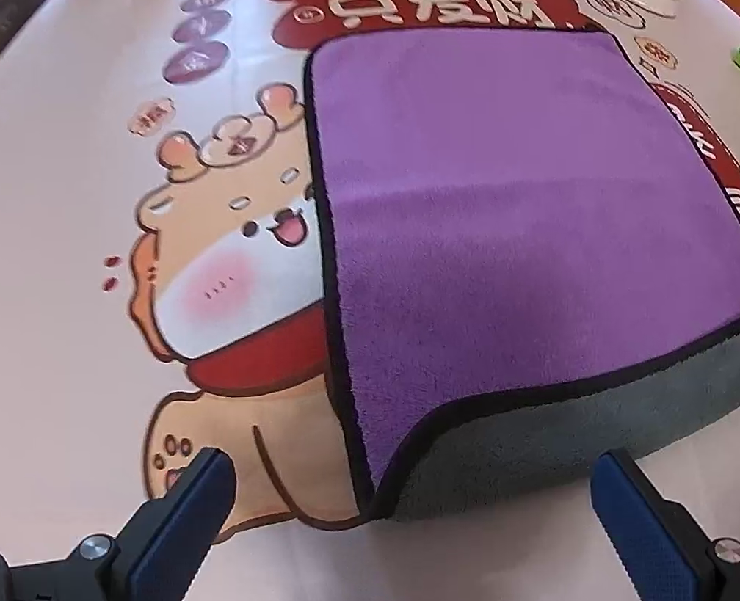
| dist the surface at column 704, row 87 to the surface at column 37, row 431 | 60 centimetres |
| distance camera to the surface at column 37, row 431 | 18 centimetres |
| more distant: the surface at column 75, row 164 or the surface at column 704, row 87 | The surface at column 704, row 87 |
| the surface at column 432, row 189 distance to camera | 24 centimetres |
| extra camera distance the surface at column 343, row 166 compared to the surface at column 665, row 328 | 4 centimetres |
